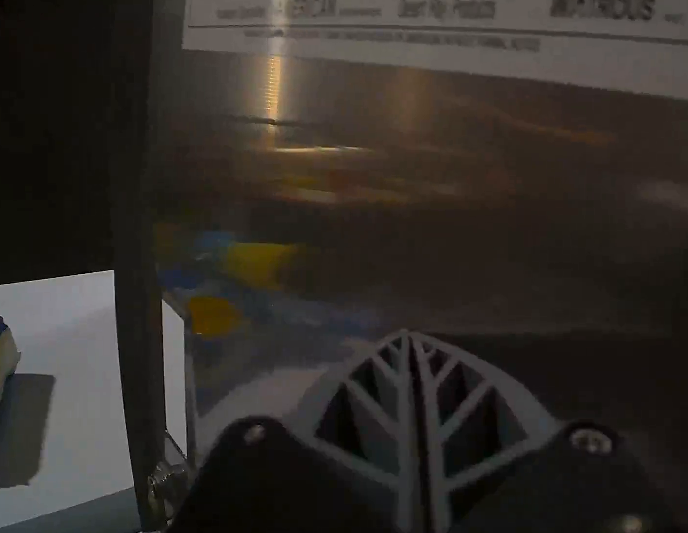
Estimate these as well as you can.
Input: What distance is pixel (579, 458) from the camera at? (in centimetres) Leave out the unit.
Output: 6.9
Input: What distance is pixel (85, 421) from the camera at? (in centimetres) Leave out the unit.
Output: 44.4
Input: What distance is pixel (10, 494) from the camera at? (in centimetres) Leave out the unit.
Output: 35.6
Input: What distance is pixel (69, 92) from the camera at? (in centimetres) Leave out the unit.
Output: 132.7
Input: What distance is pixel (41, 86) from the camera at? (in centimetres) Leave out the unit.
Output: 126.4
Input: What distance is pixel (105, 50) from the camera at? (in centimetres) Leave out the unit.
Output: 134.8
